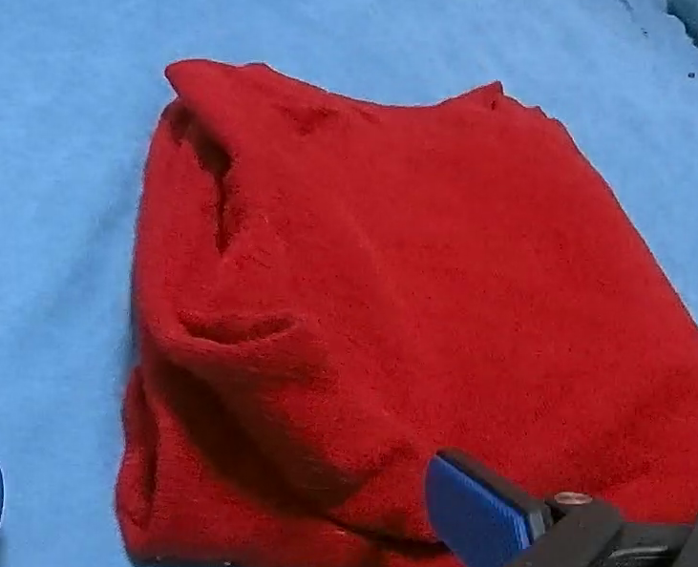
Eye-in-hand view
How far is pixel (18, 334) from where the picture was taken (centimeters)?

18.8 cm

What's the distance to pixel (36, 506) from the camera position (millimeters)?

153 mm

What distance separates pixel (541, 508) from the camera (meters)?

0.107 m

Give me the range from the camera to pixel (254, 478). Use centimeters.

16.3 cm

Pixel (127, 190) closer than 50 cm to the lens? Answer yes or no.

Yes

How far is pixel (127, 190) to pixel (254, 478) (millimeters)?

137 mm

